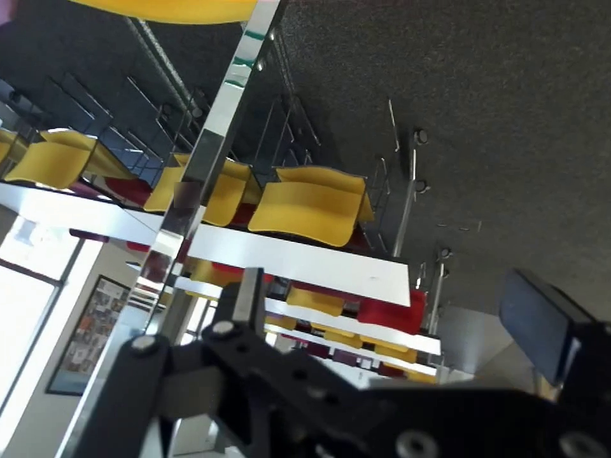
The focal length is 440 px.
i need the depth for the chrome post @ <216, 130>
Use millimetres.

409 mm

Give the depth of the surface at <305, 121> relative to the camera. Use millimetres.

2394 mm

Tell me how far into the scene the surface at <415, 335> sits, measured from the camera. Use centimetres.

338.1 cm

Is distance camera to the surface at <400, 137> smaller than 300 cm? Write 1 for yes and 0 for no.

1

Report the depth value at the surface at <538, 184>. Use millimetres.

2316 mm

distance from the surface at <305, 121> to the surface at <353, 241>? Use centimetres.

74.2 cm

